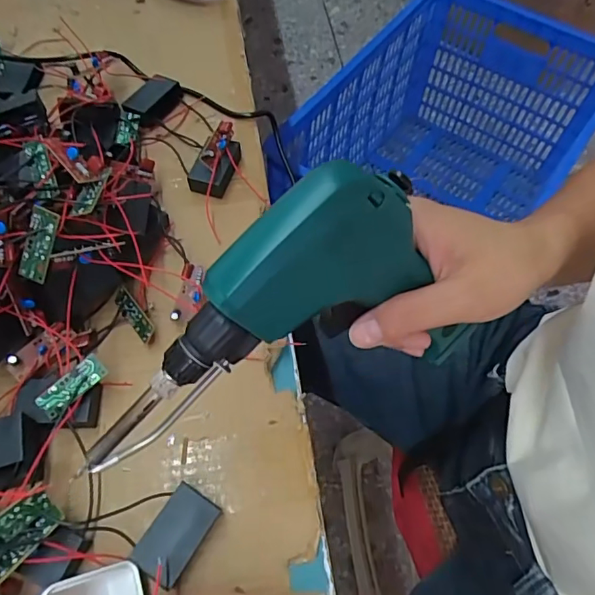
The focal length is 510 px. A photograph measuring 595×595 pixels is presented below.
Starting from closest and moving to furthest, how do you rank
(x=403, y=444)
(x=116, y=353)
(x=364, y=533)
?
1. (x=116, y=353)
2. (x=403, y=444)
3. (x=364, y=533)

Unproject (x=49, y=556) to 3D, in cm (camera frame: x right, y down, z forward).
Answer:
(-13.4, 13.9, 27.7)

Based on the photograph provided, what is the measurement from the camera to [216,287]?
8.08 inches

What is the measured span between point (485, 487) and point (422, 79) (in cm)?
118.8

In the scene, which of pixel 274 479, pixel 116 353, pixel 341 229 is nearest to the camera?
pixel 341 229

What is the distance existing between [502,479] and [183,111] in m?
0.40

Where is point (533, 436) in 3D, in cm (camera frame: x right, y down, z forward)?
(15.5, 9.1, 34.9)

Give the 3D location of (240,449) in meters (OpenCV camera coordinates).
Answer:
(-0.037, 0.096, 0.329)

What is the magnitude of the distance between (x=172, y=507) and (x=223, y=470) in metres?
0.04

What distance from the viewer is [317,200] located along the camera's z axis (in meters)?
0.20

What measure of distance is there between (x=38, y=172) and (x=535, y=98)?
1.22 m

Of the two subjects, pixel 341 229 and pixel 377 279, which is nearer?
pixel 341 229

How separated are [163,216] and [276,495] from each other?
0.21 m

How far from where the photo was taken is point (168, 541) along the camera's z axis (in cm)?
28.8

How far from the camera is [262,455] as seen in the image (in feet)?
1.07

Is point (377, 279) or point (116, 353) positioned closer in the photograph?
point (377, 279)

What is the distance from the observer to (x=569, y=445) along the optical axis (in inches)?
12.44

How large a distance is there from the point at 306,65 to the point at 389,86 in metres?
0.42

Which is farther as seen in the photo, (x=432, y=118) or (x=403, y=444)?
(x=432, y=118)

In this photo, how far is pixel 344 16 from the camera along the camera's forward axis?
5.528 feet

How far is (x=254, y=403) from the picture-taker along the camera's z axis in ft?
1.11

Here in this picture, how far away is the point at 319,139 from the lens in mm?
1079

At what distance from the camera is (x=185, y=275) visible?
0.35m
